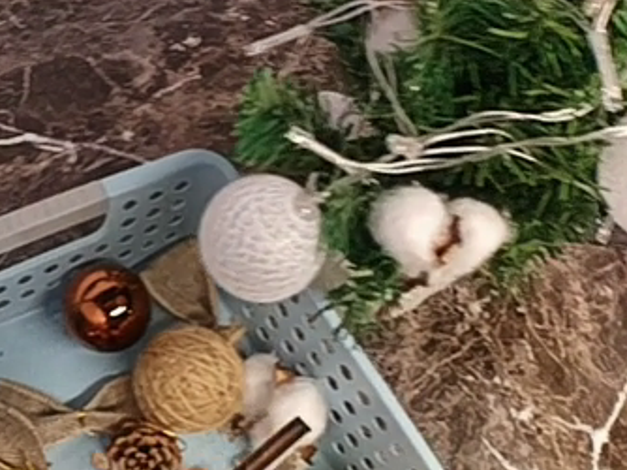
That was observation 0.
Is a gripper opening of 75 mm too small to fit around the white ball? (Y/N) N
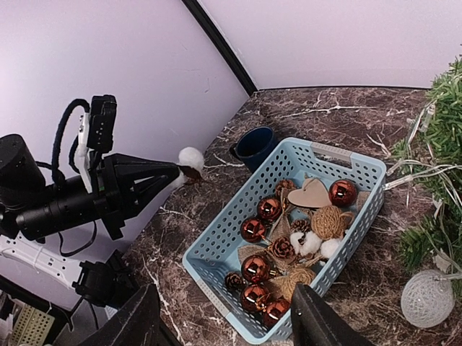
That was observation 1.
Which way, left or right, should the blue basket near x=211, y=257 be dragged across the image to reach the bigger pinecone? right
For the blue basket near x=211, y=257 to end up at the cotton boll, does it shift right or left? right
